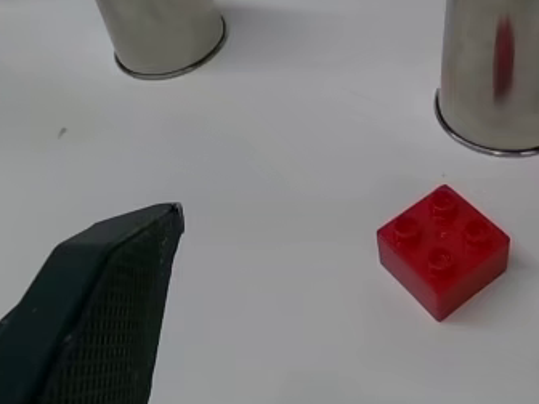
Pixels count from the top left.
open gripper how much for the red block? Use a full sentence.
The breadth of the red block is about 3.4 centimetres.

